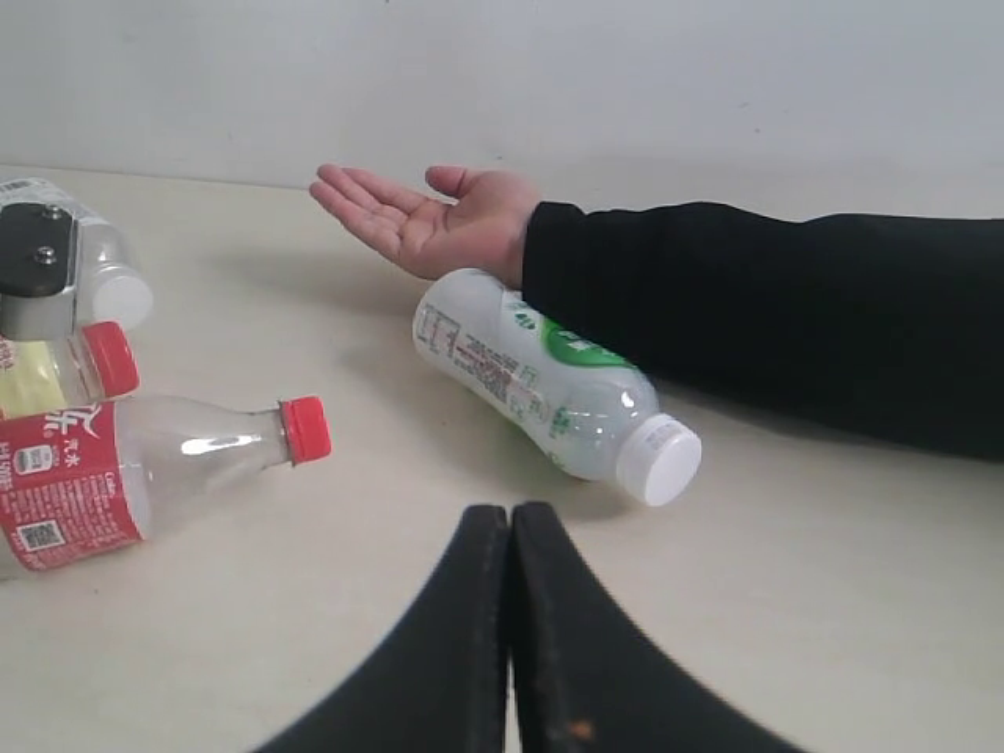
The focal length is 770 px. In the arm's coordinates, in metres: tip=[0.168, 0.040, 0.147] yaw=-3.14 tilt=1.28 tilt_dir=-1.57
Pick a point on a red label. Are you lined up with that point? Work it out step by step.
Red label: pixel (65, 510)
Where the gripper would land, going straight down: below the picture
Offset right in the picture ≈ -0.174 m
Offset up in the picture ≈ 0.138 m
Picture right, in the arm's axes = (cos(yaw), sin(yaw)) = (cos(-3.14), sin(-3.14)) = (-1.000, -0.002)
Picture up, in the arm's axes = (-sin(yaw), cos(yaw)) = (0.002, -1.000)
Move = offset right · picture right + offset up · picture up = -0.174 · (-1.000, -0.002) + 0.138 · (0.002, -1.000) = (0.174, -0.138) m
Target = tip + move = (0.168, 0.040) + (0.174, -0.138) = (0.342, -0.098) m
Length of the move = √(0.174² + (-0.138)²) = 0.222 m
Lined up (within 0.02 m)? 0.222 ≥ 0.02, so no
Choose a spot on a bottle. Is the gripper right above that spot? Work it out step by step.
Bottle: pixel (584, 403)
Where the gripper would land, going straight down: below the picture
Offset right in the picture ≈ 0.042 m
Offset up in the picture ≈ 0.192 m
Picture right, in the arm's axes = (cos(yaw), sin(yaw)) = (cos(-3.14), sin(-3.14)) = (-1.000, -0.002)
Picture up, in the arm's axes = (-sin(yaw), cos(yaw)) = (0.002, -1.000)
Move = offset right · picture right + offset up · picture up = 0.042 · (-1.000, -0.002) + 0.192 · (0.002, -1.000) = (-0.042, -0.192) m
Target = tip + move = (0.168, 0.040) + (-0.042, -0.192) = (0.126, -0.152) m
Length of the move = √((-0.042)² + (-0.192)²) = 0.197 m
Lined up (within 0.02 m)? 0.197 ≥ 0.02, so no
